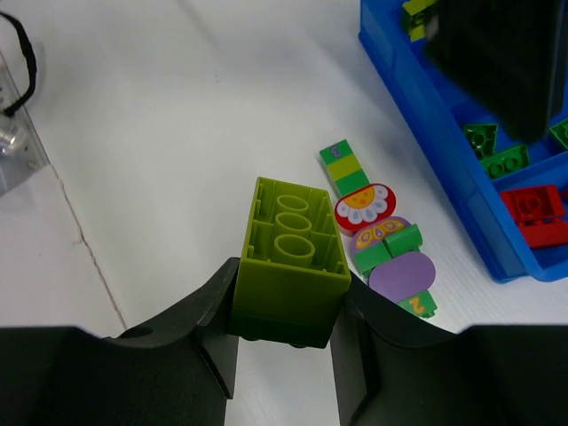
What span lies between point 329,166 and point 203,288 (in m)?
0.278

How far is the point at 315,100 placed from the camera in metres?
0.423

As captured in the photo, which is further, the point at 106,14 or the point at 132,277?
the point at 106,14

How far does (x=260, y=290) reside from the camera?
103mm

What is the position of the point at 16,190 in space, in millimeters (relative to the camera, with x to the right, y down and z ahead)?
(-361, -36, 455)

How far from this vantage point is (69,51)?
51.2 centimetres

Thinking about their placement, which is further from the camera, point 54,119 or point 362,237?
point 54,119

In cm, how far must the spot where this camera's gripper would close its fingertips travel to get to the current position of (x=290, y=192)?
3.2

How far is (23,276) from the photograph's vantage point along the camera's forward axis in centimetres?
42.0

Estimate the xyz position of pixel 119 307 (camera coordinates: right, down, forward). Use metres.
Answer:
(-0.194, 0.103, 0.394)

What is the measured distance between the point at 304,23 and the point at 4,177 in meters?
0.444

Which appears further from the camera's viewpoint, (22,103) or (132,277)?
(22,103)

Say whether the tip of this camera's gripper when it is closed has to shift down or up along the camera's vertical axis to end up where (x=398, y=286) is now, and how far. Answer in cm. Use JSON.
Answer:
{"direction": "down", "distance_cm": 4.2}

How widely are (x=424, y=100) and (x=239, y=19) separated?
0.294m

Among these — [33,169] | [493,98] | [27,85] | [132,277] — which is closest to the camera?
[493,98]

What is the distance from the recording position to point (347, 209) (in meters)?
0.351

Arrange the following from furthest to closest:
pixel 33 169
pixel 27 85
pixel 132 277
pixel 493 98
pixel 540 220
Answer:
pixel 27 85
pixel 33 169
pixel 132 277
pixel 540 220
pixel 493 98

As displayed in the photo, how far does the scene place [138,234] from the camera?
1.359 ft

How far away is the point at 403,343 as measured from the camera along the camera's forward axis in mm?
64

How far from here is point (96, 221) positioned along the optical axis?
42.8 centimetres

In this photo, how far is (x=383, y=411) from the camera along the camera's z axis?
6.6 cm

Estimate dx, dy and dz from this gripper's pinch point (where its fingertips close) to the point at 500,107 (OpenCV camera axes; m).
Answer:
(0.124, -0.085, 0.051)

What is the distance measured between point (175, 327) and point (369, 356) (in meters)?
0.043

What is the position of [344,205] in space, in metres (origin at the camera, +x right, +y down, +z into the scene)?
(0.055, -0.012, 0.352)

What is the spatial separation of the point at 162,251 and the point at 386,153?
27.9 cm

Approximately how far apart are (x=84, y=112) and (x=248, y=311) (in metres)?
0.491

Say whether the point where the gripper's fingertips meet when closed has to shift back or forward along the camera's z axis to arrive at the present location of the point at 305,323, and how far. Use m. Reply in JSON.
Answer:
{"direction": "back", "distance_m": 0.040}
